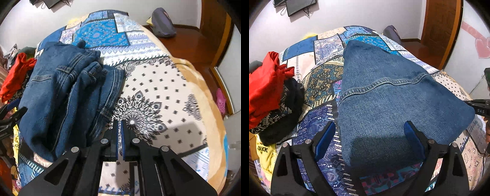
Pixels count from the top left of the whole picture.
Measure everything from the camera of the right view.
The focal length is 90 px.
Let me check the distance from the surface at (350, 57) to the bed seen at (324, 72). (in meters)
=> I get 0.137 meters.
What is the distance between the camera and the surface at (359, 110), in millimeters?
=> 121 millimeters.
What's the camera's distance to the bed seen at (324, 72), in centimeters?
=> The camera is 26.6 centimeters from the bed seen at (324, 72).
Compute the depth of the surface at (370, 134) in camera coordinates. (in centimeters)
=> The surface at (370, 134) sits about 10.1 centimeters away.
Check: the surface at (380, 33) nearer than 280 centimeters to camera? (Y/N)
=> Y
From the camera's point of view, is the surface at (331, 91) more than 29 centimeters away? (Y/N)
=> N
